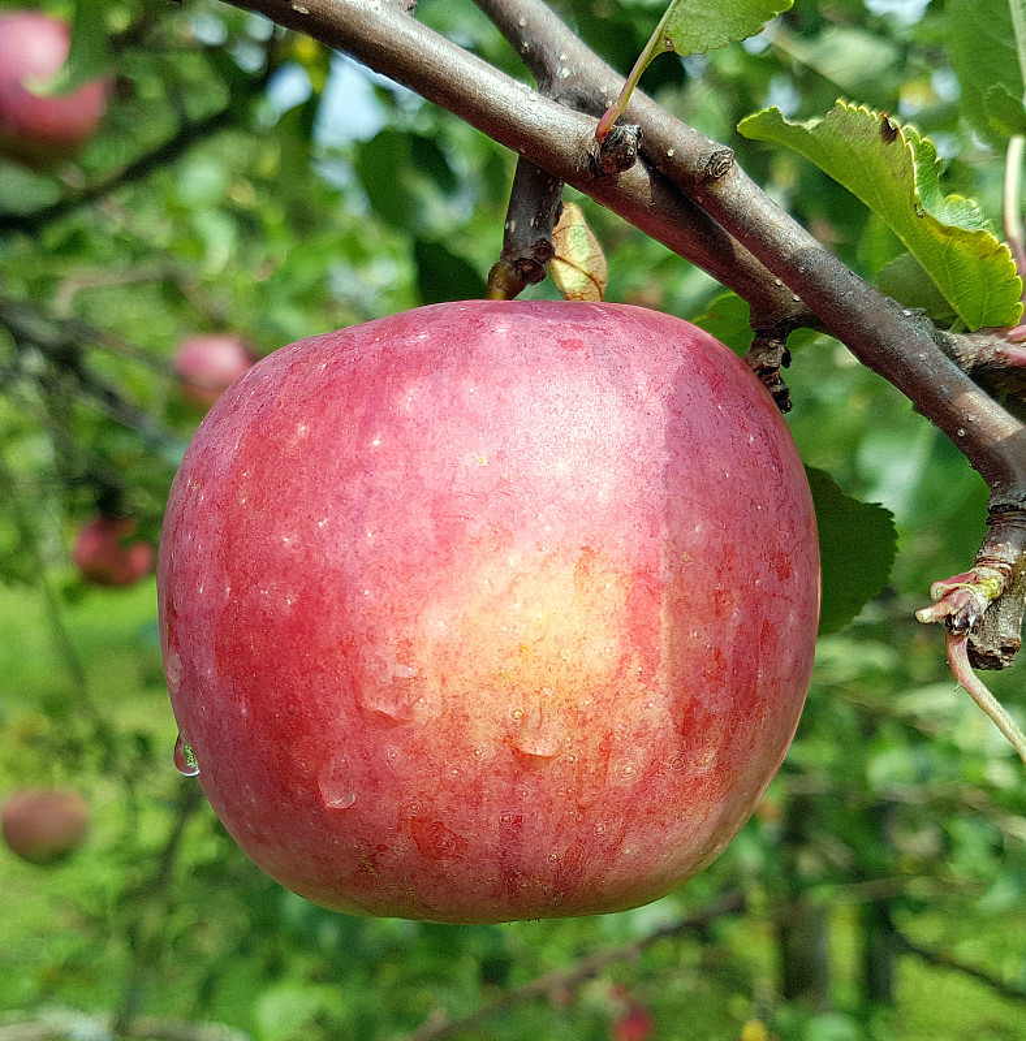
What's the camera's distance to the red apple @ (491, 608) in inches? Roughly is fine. 8 in
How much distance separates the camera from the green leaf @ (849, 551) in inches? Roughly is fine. 9 in
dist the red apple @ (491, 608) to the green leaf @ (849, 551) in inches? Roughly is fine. 3 in
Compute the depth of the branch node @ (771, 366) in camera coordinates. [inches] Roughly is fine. 9 in
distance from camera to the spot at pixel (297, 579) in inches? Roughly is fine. 8 in
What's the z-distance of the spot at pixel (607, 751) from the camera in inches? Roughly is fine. 8 in
